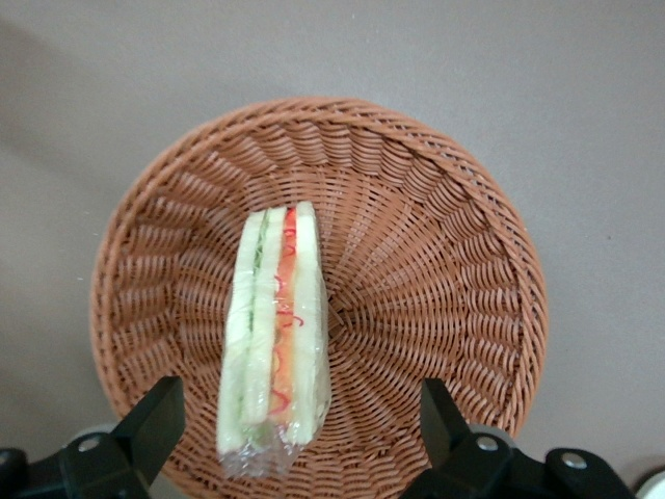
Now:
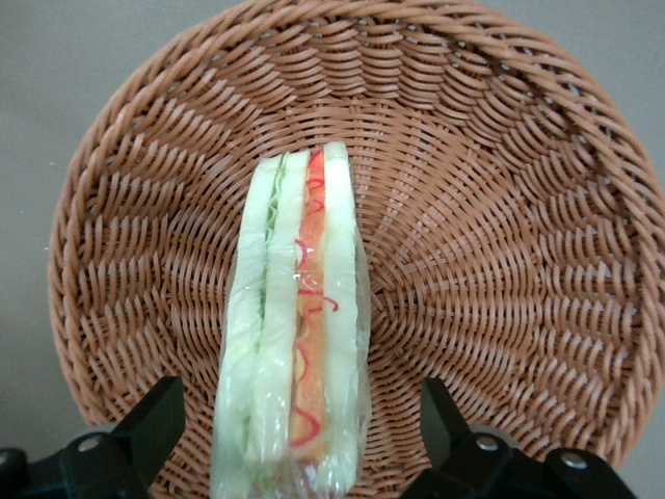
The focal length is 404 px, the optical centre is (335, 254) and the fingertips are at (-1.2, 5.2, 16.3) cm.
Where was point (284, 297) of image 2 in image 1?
[266, 317]
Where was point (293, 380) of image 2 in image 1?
[271, 372]
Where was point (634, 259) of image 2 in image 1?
[516, 286]
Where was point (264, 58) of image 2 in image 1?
[253, 144]
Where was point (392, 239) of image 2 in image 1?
[349, 271]
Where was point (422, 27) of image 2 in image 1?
[362, 128]
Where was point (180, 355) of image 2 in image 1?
[186, 362]
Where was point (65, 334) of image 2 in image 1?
[102, 345]
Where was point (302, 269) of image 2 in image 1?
[279, 297]
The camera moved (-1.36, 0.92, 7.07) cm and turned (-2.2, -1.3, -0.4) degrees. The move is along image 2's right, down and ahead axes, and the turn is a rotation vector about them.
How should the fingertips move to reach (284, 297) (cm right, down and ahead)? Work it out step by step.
Same point in image 1: (266, 317)
Lens distortion: small
With the camera's turn undone = (266, 317) rotated by (2.2, 1.3, 0.4) degrees = (275, 301)
Shift in x = 275 - 284 = -9 px, too small to triangulate
Depth by eye ~ 14.8 cm
Right of the camera = (x - centre x) * depth / focal length = (284 - 335) * 14.8 / 404 = -1.9 cm
Down from the camera = (y - centre y) * depth / focal length = (297 - 254) * 14.8 / 404 = 1.6 cm
Offset = (right, down, depth) - fingertips = (-1.9, 1.6, 14.8) - (-1.2, 5.2, 16.3) = (-0.7, -3.6, -1.5) cm
Would the fingertips close on that exact spot? no
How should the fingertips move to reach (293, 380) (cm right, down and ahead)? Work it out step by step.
Same point in image 1: (271, 372)
Lens distortion: small
With the camera's turn undone = (271, 372) rotated by (2.2, 1.3, 0.4) degrees = (280, 355)
Shift in y = 355 - 380 = -25 px
Pixels from centre = 355 - 254 = 101 px
Depth = (focal length * move down - pixels from centre * move ahead) / shift = (404 * 0.92 - 101 * 7.07) / (-25) = (371.68 - 714.07) / (-25) = -342.39 / (-25) = 13.7 cm
Right of the camera = (x - centre x) * depth / focal length = (293 - 335) * 13.7 / 404 = -1.4 cm
Down from the camera = (y - centre y) * depth / focal length = (380 - 254) * 13.7 / 404 = 4.3 cm
Offset = (right, down, depth) - fingertips = (-1.4, 4.3, 13.7) - (-1.2, 5.2, 16.3) = (-0.2, -0.9, -2.6) cm
Would the fingertips close on that exact spot? maybe
